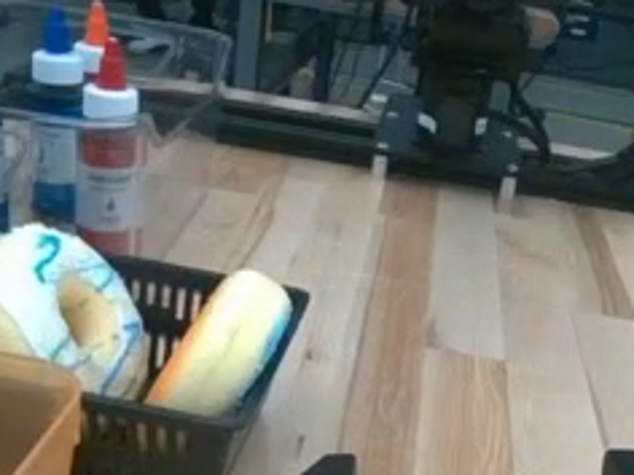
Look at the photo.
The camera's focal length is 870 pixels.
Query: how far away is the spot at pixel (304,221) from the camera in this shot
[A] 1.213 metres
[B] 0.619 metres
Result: [B]
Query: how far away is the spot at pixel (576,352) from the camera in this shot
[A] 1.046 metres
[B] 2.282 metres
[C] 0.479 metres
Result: [C]
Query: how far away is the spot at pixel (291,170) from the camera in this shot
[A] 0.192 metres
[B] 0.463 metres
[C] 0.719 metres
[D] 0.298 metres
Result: [C]
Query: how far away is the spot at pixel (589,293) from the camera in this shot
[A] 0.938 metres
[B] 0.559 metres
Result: [B]
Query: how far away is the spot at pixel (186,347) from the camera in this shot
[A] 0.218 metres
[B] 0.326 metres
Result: [B]
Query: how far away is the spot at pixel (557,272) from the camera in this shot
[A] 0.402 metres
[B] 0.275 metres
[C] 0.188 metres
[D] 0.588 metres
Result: [D]
